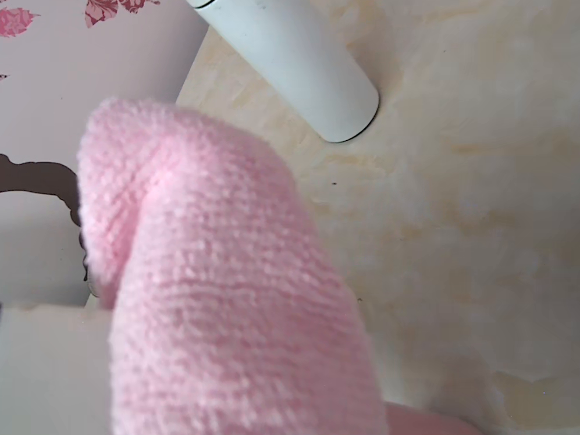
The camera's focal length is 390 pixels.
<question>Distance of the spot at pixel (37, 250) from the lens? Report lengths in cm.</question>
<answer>~57.3 centimetres</answer>
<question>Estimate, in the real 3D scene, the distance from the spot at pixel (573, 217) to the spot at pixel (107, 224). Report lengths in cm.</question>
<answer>~31.7 centimetres</answer>
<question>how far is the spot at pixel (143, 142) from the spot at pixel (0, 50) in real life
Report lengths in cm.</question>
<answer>~62.6 centimetres</answer>
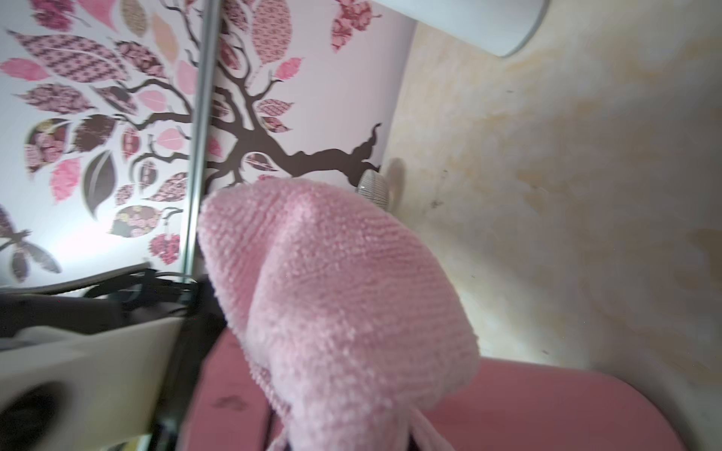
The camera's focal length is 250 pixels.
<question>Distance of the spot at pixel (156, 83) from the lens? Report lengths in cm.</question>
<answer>~56.5 centimetres</answer>
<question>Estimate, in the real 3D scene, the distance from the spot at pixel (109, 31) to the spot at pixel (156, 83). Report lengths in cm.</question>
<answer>~11.5 centimetres</answer>
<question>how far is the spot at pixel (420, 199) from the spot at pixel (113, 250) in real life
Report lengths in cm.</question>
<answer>~74.0 centimetres</answer>
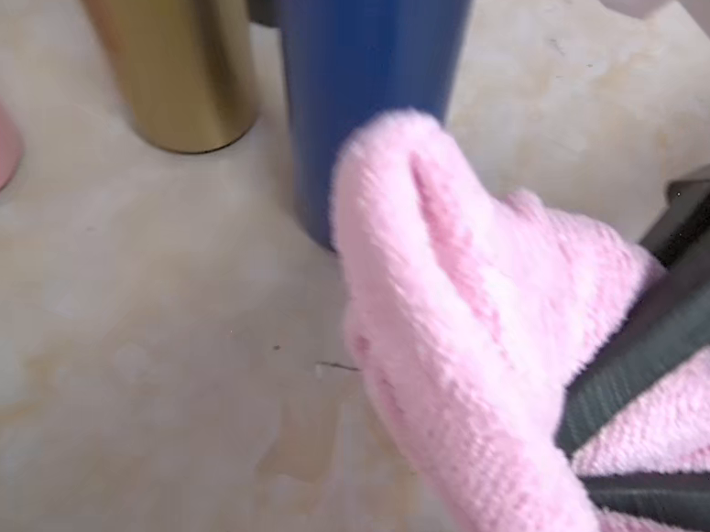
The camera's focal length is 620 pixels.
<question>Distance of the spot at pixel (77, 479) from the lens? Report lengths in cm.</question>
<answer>~26.0 centimetres</answer>
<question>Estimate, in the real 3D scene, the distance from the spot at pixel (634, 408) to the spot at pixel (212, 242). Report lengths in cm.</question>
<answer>~23.2 centimetres</answer>
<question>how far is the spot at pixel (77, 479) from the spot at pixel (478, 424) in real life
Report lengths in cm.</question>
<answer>~22.1 centimetres</answer>
